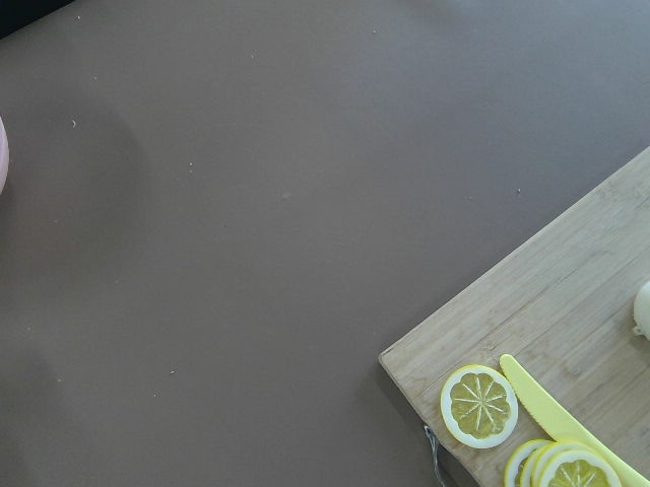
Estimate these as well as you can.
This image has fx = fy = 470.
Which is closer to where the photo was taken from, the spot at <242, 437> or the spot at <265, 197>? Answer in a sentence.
Between the spot at <265, 197> and the spot at <242, 437>, the nearer to the camera turns out to be the spot at <242, 437>.
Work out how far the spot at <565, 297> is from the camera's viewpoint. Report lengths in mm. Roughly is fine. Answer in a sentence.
From the viewpoint of this photo, the spot at <565, 297> is 381 mm away.
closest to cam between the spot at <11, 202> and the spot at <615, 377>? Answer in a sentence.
Weighing the spot at <11, 202> against the spot at <615, 377> for camera distance, the nearer is the spot at <615, 377>.
